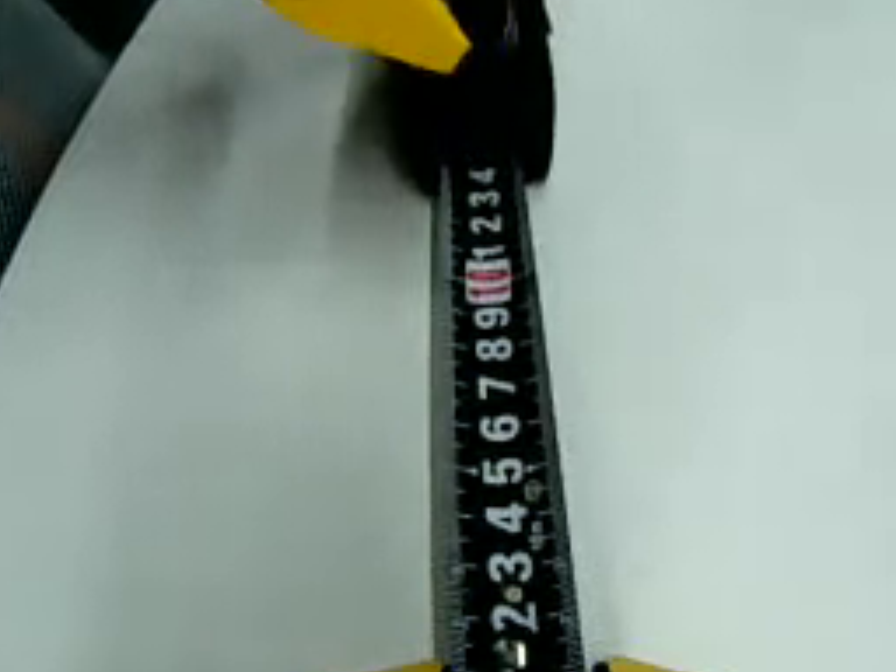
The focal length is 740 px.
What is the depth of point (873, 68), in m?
0.235
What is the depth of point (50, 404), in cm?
17.7
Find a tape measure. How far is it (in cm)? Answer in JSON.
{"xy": [509, 645], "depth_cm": 11.2}
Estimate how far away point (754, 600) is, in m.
0.133
